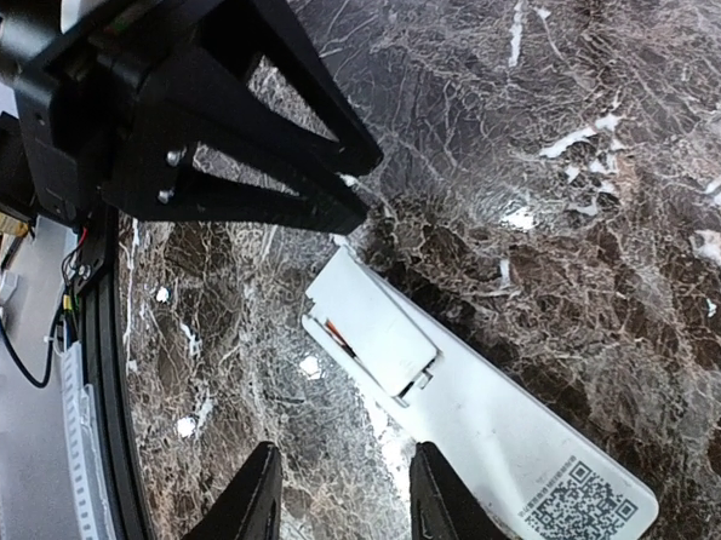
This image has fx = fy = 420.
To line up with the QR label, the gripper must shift right.
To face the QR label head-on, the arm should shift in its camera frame down.
